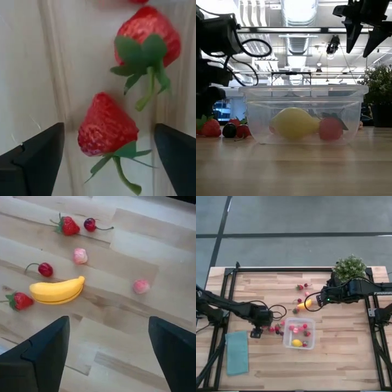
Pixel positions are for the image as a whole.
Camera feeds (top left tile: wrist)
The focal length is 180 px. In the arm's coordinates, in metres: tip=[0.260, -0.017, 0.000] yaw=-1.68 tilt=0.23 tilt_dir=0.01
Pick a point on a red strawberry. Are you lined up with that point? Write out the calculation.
Red strawberry: pixel (105, 130)
Where the gripper would land: (110, 130)
Error right in the picture ≈ -0.004 m
Error up in the picture ≈ 0.007 m
Picture right, in the arm's axes = (cos(yaw), sin(yaw)) = (cos(-1.68), sin(-1.68)) = (-0.109, -0.994)
Picture up, in the arm's axes = (-sin(yaw), cos(yaw)) = (0.994, -0.109)
Move = error right * picture right + error up * picture up = -0.004 * (-0.109, -0.994) + 0.007 * (0.994, -0.109) = (0.007, 0.003) m
Target = tip + move = (0.260, -0.017) + (0.007, 0.003) = (0.267, -0.014) m
Length of the move = sqrt(0.007^2 + 0.003^2) = 0.008 m
Lined up (within 0.02 m)? 0.008 < 0.02, so yes
